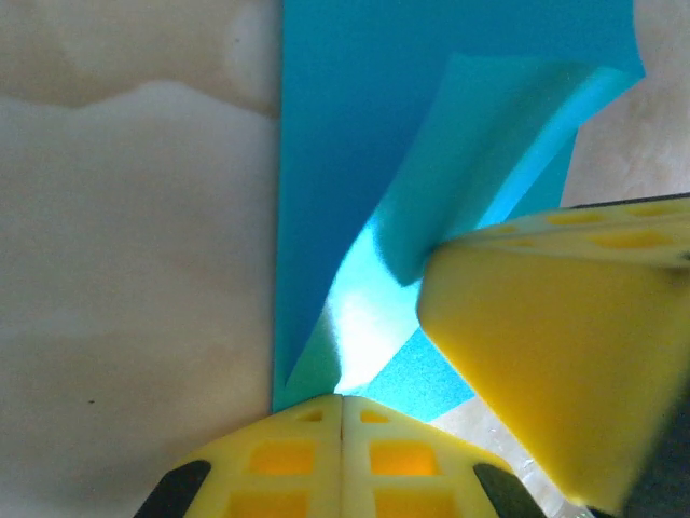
Ranking point (556, 133) and point (256, 359) by depth, the farther comes out as point (556, 133).
From where the picture was taken, point (380, 188) is about 78 millimeters away.
Going straight from point (262, 416) to point (585, 48) covers 112 millimeters.
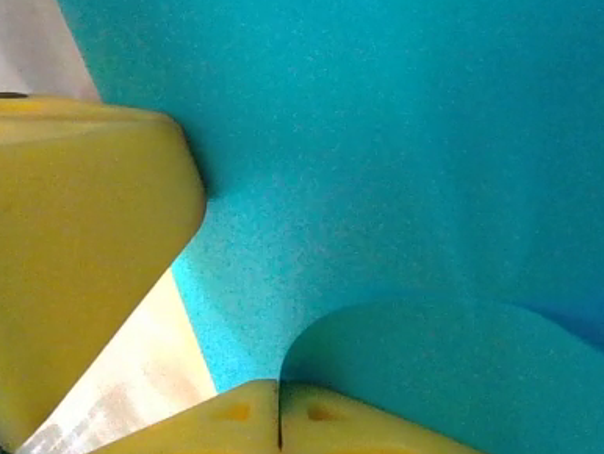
From where the picture was taken, point (254, 147) is about 77 millimeters away.
Going straight from point (171, 10) to point (460, 382) covers 57 millimeters.
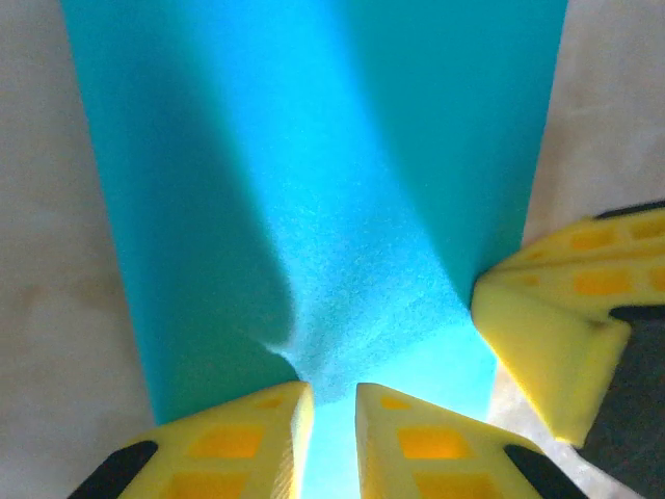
From where the picture was taken, point (629, 268) is about 85 millimeters away.
Going straight from point (366, 203) to point (555, 60) covers 57 millimeters.
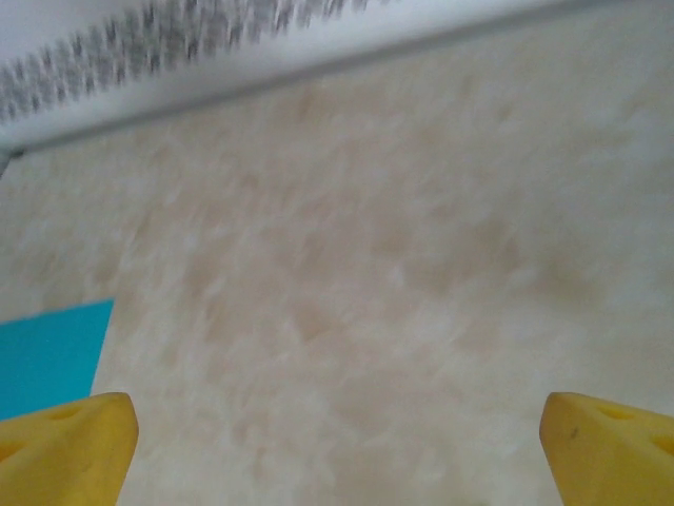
From where the picture was taken, point (293, 217) is about 347 millimeters away.
Going straight from point (229, 187) to point (377, 467) covers 279 millimeters.
